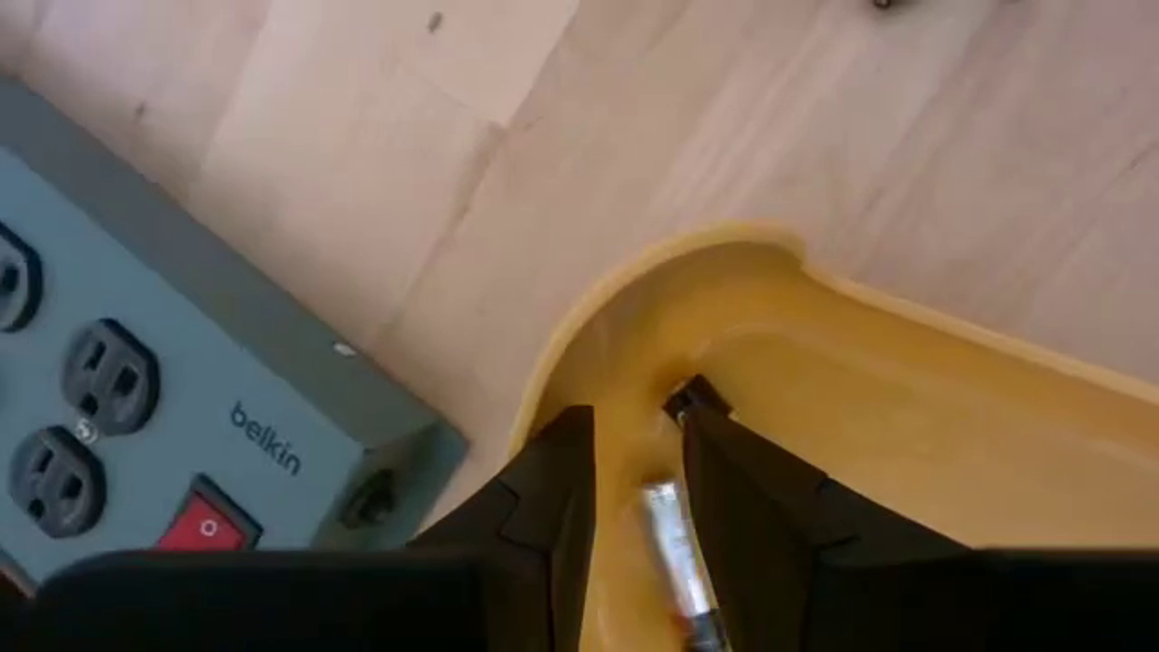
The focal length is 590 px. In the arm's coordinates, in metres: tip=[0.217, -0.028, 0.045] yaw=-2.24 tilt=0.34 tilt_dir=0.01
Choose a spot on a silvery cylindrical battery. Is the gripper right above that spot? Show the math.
Silvery cylindrical battery: pixel (661, 491)
Going straight down, the gripper lands at: (662, 388)
Error right in the image: about 0.000 m
Error up in the image: about -0.028 m
Image right, in the arm's axes = (cos(yaw), sin(yaw)) = (cos(-2.24), sin(-2.24)) = (-0.620, -0.784)
Image up, in the arm's axes = (-sin(yaw), cos(yaw)) = (0.784, -0.620)
Move = error right * image right + error up * image up = 0.000 * (-0.620, -0.784) + (-0.028) * (0.784, -0.620) = (-0.022, 0.017) m
Target = tip + move = (0.217, -0.028) + (-0.022, 0.017) = (0.195, -0.011) m
Length of the move = sqrt((-0.022)^2 + 0.017^2) = 0.028 m
Lined up (within 0.02 m)? 0.028 >= 0.02, so no
